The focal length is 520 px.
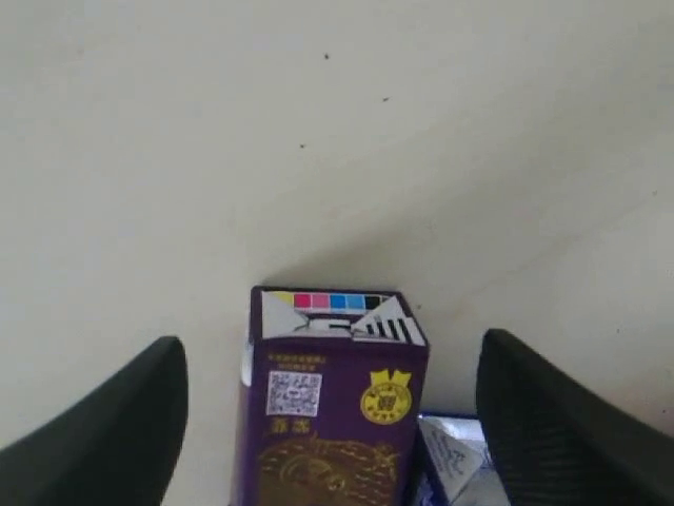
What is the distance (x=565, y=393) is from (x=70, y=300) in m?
0.134

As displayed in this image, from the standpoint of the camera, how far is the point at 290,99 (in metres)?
0.144

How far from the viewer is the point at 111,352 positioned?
6.31 inches

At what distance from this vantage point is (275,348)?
133 mm

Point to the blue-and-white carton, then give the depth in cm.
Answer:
[453,464], 15.9 cm

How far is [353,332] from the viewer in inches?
5.58

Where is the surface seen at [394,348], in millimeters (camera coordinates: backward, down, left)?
(-137, 31, -15)

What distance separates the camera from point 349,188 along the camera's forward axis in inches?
6.05

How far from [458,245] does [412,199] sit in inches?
0.86

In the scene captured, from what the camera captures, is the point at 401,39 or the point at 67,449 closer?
the point at 67,449

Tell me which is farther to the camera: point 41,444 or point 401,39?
point 401,39

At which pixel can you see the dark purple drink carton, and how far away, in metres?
(332, 412), 0.141 metres

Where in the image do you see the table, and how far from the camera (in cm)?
(317,138), 14.8 cm

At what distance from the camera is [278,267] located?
0.159 metres

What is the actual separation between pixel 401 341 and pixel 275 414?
39mm

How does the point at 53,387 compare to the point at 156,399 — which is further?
the point at 53,387

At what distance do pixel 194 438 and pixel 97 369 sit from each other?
39 millimetres

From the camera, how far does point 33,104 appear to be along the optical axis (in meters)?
0.136

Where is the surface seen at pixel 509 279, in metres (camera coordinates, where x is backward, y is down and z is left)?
(-0.169, 0.016, -0.056)

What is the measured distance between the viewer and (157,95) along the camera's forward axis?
13.9 centimetres
